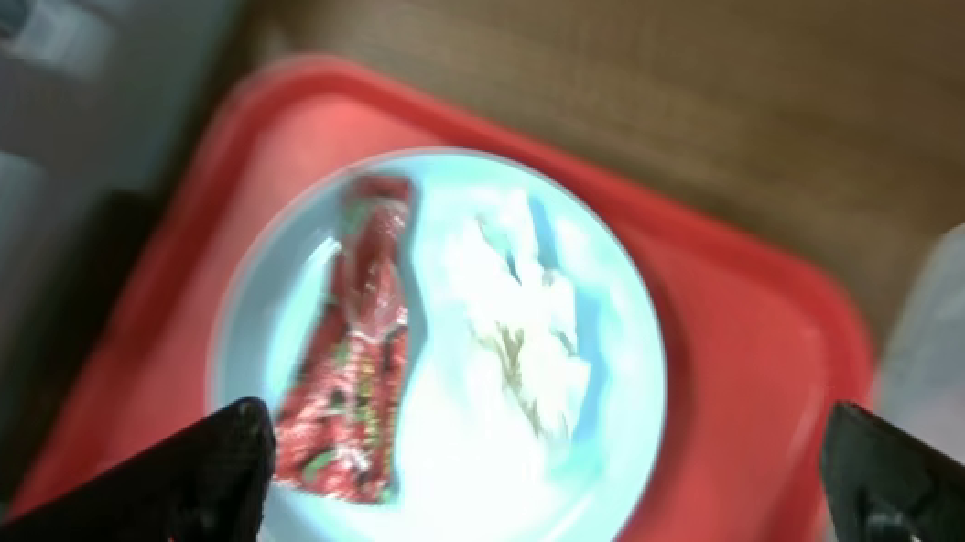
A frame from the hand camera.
Q: How far is the plate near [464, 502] in front of your fingers, counting only the direction they point? Spell it out.
A: Ten centimetres.
Q: Right or left: which way to slide the gripper toward the plate?
A: Left.
